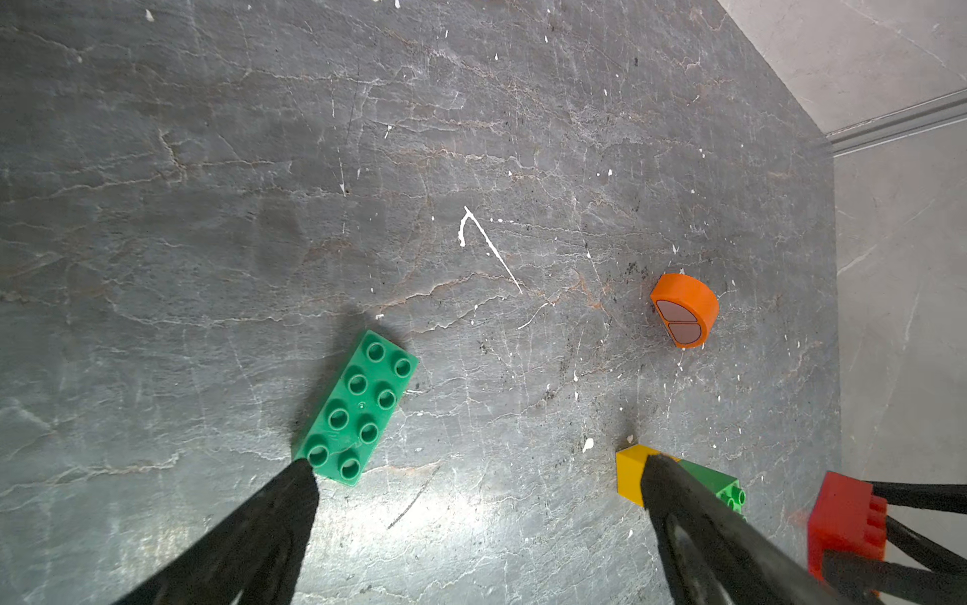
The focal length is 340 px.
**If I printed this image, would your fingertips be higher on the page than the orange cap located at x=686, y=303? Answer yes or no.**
No

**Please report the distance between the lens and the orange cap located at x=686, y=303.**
299 millimetres

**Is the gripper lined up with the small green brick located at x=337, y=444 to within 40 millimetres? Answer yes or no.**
No

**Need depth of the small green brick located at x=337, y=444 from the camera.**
159 millimetres

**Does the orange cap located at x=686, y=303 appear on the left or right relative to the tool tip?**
Right

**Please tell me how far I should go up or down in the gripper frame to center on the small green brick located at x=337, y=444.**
Down: 44 millimetres

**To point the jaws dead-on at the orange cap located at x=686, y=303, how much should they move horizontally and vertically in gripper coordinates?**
Right: 180 millimetres; down: 57 millimetres

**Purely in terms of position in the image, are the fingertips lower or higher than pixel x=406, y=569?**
Higher

